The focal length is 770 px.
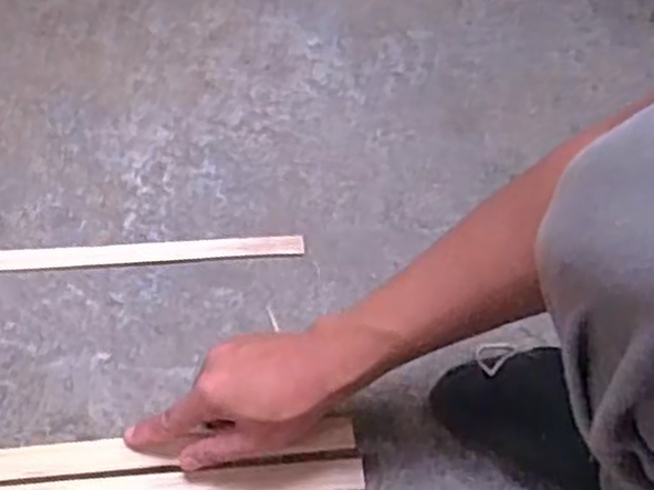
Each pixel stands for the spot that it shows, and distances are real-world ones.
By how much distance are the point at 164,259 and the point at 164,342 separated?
6.9 cm

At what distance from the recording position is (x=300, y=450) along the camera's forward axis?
60.4cm

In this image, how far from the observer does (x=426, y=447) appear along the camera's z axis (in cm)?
64.2

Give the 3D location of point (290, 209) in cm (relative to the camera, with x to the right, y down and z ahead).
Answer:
(-3.4, -3.3, 68.7)

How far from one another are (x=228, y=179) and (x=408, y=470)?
0.275m

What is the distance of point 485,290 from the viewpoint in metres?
0.503

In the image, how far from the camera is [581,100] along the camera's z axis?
75.3 cm

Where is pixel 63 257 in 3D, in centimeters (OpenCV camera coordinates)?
(-22.7, 1.1, 64.2)

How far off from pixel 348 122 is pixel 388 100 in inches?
1.76

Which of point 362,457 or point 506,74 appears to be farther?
point 506,74

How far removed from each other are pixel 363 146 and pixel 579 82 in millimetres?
219

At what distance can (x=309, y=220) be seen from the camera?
27.02 inches

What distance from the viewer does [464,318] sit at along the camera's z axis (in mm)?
517

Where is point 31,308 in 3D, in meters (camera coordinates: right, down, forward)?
(-0.249, 0.054, 0.630)

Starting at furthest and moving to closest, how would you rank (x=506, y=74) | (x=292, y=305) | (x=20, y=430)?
(x=506, y=74), (x=292, y=305), (x=20, y=430)

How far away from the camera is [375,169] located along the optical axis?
70.5 cm

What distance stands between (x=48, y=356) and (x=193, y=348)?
11.9 centimetres

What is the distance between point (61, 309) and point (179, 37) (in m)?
0.285

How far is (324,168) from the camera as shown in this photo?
0.700 m

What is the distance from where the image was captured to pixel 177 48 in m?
0.722

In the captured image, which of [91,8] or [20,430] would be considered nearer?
[20,430]

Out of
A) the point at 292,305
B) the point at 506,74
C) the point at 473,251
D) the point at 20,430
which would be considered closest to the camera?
the point at 473,251
